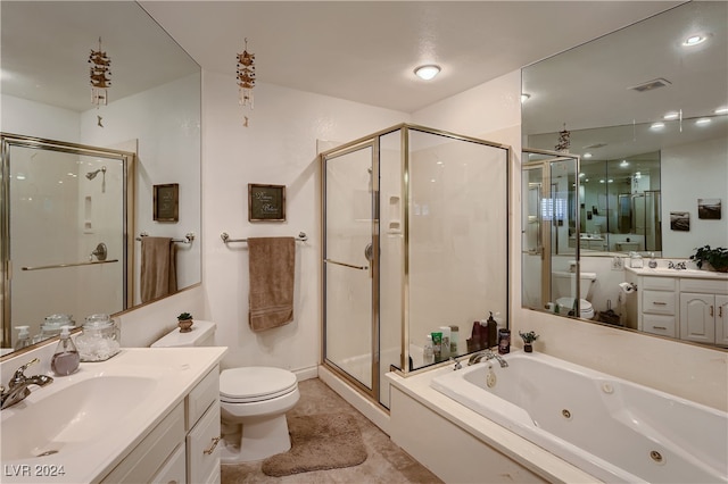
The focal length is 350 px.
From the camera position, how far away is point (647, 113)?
188cm

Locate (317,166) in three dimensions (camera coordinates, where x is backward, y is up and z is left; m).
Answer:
(-2.94, 0.64, 0.39)

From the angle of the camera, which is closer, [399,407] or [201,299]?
[399,407]

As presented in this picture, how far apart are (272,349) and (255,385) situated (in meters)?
0.78

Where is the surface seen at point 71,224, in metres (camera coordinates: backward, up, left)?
(-1.33, 0.07, 1.12)

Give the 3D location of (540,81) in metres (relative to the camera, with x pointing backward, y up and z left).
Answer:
(-2.30, 1.07, -1.17)

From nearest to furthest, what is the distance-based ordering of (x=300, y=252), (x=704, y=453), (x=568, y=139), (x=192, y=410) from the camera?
(x=192, y=410) < (x=704, y=453) < (x=568, y=139) < (x=300, y=252)

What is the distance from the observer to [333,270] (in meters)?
2.86

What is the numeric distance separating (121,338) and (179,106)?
4.49 ft

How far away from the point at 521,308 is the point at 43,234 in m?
2.63

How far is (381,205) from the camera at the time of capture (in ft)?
7.68

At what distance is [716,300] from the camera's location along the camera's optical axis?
1.66 metres

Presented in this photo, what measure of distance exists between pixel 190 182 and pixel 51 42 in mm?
1053

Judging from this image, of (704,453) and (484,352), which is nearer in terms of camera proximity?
(704,453)

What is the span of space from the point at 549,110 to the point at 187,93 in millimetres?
2360

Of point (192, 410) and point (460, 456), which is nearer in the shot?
point (192, 410)

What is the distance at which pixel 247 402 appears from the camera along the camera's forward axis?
1898 mm

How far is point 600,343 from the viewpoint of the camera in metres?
2.04

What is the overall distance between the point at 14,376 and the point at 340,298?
6.39ft

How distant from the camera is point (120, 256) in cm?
161

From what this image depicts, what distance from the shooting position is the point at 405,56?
2230mm

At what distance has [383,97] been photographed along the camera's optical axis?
2.95 m

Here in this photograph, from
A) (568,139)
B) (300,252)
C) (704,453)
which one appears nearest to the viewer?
(704,453)
